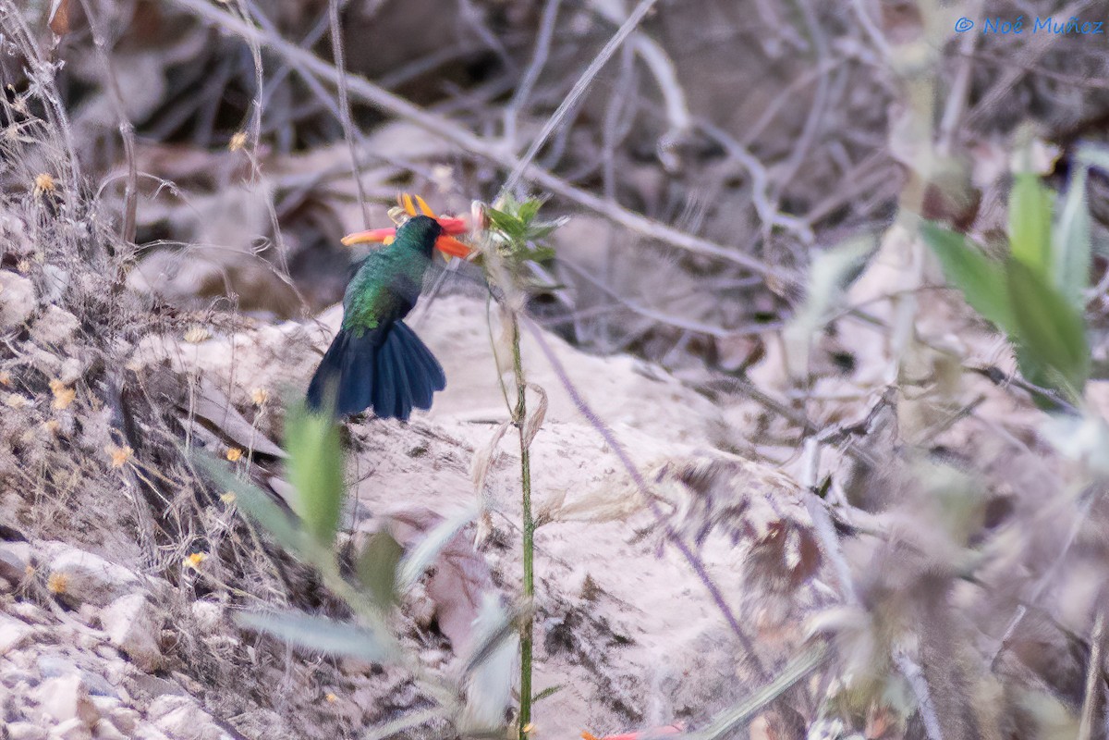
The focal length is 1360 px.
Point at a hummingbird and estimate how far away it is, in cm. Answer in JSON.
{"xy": [381, 324], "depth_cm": 44.7}
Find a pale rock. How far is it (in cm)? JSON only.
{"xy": [87, 576], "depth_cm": 39.8}
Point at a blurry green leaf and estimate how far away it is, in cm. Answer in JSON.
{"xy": [322, 635], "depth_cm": 37.0}
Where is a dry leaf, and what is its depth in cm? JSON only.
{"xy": [448, 574], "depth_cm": 43.0}
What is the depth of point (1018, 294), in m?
0.363
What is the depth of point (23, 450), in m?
0.420
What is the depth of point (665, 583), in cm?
45.0
